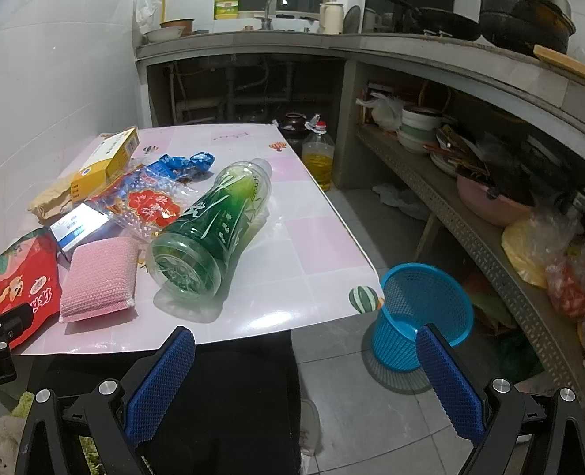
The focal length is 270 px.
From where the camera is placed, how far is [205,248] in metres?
0.199

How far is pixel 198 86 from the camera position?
1.413m

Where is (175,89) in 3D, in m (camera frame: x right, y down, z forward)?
(-0.729, -0.926, 1.392)

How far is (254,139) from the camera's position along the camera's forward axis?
1.823 ft

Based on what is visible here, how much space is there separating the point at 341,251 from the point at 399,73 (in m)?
1.070

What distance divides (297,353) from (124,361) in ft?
1.799

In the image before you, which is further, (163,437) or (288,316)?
(288,316)

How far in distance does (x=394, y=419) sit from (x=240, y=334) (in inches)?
21.65

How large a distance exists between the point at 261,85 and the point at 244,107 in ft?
0.551

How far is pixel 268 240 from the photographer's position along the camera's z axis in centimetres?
30.1

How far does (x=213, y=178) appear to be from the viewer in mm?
416

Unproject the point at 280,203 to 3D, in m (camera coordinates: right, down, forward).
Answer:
(-0.016, -0.045, 0.361)

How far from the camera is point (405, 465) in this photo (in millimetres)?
416

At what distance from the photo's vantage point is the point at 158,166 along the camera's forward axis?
1.159 ft

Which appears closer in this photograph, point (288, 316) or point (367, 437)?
point (288, 316)

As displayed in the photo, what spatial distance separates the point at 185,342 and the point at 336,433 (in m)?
0.582

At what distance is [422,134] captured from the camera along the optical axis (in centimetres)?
80.0

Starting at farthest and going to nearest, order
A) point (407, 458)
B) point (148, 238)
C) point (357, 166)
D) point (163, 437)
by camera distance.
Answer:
1. point (357, 166)
2. point (407, 458)
3. point (148, 238)
4. point (163, 437)

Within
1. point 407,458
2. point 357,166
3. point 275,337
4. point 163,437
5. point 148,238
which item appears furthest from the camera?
point 357,166

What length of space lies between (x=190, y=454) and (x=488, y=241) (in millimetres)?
648

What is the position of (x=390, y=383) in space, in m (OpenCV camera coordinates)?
(0.251, 0.373, 0.592)

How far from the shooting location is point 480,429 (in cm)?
4.6

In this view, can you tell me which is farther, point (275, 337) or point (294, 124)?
point (294, 124)
